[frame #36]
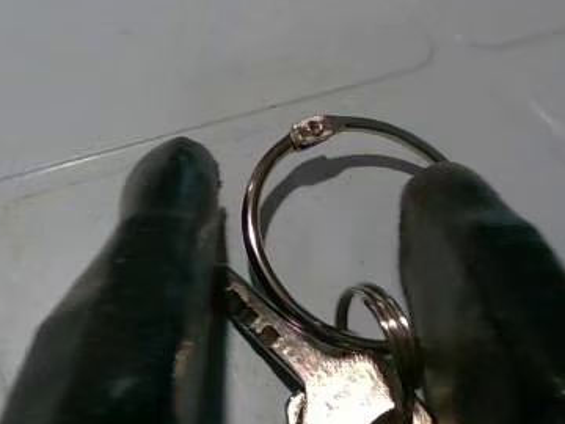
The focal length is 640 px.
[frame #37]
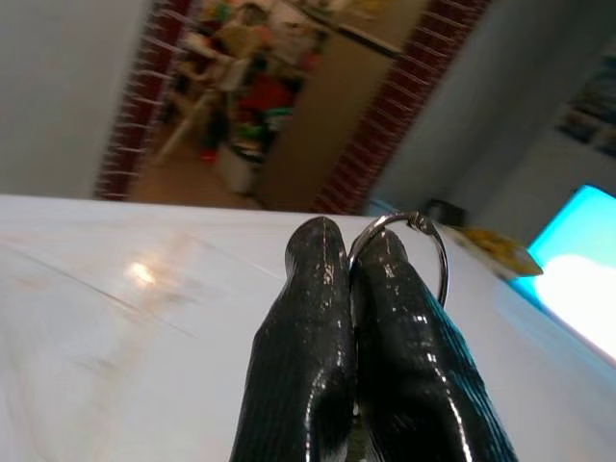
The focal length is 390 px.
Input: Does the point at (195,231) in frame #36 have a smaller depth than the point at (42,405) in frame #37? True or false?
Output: true
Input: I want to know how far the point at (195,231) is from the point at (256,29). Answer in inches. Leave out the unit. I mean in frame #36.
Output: 2.6
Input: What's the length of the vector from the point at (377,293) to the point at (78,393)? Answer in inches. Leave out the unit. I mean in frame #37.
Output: 6.9
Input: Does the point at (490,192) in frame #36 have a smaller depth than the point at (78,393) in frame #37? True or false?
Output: true
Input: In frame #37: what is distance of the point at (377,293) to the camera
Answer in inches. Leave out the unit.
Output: 2.7
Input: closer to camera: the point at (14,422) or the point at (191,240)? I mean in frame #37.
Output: point at (14,422)
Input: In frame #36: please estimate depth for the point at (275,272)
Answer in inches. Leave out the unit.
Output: 4.0
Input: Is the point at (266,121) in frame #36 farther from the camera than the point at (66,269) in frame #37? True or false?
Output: false
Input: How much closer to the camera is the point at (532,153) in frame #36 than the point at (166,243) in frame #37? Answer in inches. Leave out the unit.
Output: 7.3
